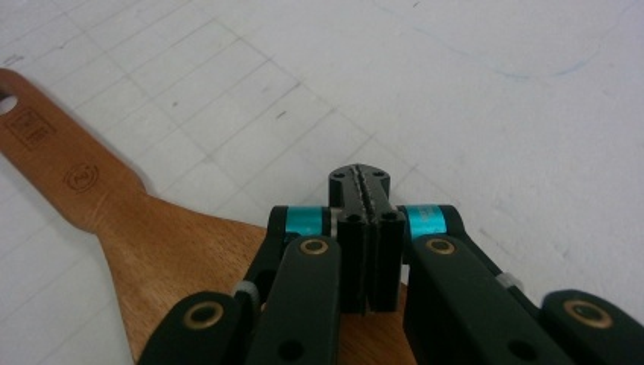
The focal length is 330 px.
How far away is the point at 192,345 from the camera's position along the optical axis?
0.049 meters

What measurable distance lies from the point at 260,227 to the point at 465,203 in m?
0.070

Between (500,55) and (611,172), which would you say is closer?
(611,172)

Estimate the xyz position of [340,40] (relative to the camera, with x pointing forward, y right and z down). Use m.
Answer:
(0.147, 0.008, -0.063)

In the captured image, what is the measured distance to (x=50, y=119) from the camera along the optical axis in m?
0.132

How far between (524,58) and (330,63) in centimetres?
8.3

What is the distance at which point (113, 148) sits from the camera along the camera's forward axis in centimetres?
12.6

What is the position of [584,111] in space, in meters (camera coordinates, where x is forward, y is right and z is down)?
(0.127, 0.102, -0.027)

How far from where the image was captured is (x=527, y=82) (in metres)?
0.134

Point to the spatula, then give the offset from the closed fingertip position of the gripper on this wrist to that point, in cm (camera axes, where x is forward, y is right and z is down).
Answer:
(154, 234), offset (-0.3, -6.5, 1.1)

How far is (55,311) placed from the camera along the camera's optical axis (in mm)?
101

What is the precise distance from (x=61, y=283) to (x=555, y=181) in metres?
0.168

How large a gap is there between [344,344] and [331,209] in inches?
1.30

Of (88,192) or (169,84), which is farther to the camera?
(169,84)

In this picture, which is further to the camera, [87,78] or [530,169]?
[87,78]

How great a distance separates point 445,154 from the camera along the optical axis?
0.120m

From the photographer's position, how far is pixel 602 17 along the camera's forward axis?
5.87 inches

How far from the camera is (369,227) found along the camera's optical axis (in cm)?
7.5
